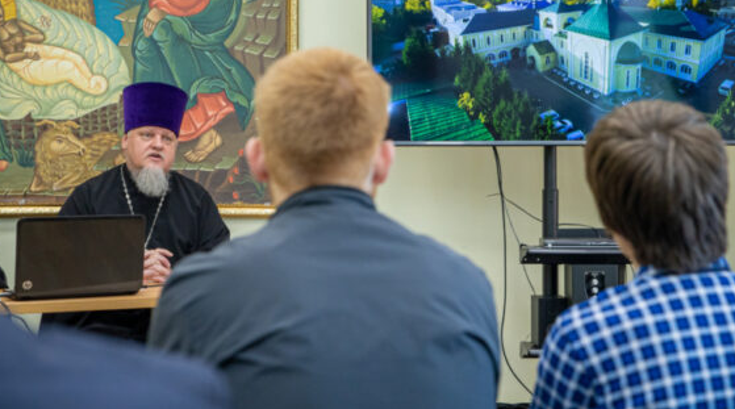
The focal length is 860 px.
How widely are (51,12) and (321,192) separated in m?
3.20

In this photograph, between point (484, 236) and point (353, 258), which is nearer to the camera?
point (353, 258)

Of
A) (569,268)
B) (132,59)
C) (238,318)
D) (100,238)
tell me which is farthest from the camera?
(132,59)

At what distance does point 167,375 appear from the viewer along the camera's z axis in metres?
0.62

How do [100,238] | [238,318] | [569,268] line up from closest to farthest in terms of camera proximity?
[238,318]
[100,238]
[569,268]

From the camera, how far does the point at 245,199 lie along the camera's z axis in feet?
13.3

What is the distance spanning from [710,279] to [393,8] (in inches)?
94.4

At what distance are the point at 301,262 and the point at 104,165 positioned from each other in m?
3.12

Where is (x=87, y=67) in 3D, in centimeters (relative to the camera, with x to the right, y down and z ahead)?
(-131, -64, 403)

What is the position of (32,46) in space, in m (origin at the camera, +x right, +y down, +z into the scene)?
(-1.56, -0.74, 4.04)

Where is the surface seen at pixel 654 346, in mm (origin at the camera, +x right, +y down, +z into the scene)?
(416, 206, 1237)

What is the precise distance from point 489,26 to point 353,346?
258 centimetres

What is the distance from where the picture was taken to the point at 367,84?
4.56 feet

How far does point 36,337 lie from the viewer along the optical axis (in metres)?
0.67

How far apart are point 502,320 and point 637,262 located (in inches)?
109

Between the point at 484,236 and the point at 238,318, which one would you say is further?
the point at 484,236

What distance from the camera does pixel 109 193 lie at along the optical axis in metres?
3.74

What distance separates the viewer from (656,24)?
3435 mm

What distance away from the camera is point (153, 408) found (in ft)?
1.93

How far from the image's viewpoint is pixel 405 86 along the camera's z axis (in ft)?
11.5

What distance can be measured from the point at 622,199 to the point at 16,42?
136 inches

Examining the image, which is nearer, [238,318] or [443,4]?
[238,318]

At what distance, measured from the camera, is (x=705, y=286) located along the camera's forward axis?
1294 millimetres
